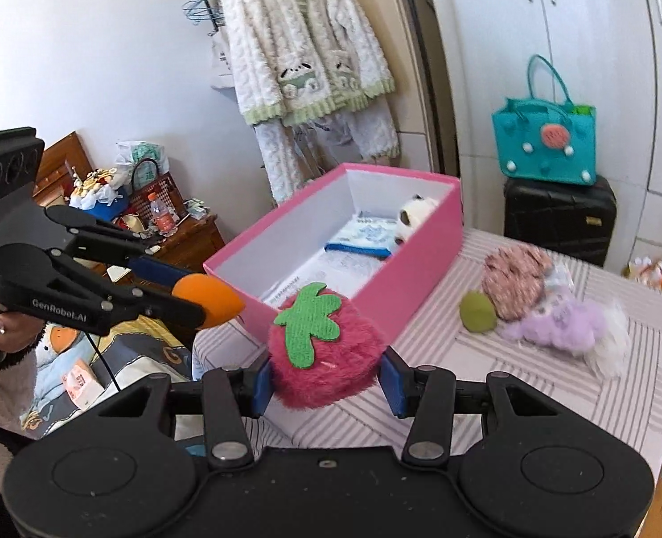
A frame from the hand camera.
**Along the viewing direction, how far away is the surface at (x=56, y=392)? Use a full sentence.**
The camera is separated from the surface at (x=56, y=392) by 70.6 cm.

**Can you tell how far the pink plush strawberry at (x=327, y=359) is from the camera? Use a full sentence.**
The camera sees the pink plush strawberry at (x=327, y=359) at a depth of 12.5 cm.

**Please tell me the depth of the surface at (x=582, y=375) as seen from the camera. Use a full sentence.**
Relative to the camera, the surface at (x=582, y=375) sits at a depth of 25.9 cm.

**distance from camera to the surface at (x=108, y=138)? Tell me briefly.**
The surface at (x=108, y=138) is at a depth of 109.2 cm.

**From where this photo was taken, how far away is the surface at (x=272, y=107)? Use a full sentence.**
As far as I can tell, the surface at (x=272, y=107) is 89.5 cm from the camera.

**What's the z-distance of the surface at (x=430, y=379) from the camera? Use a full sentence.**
The estimated depth of the surface at (x=430, y=379) from the camera is 9.3 cm.

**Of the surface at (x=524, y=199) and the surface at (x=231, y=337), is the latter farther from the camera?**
nope

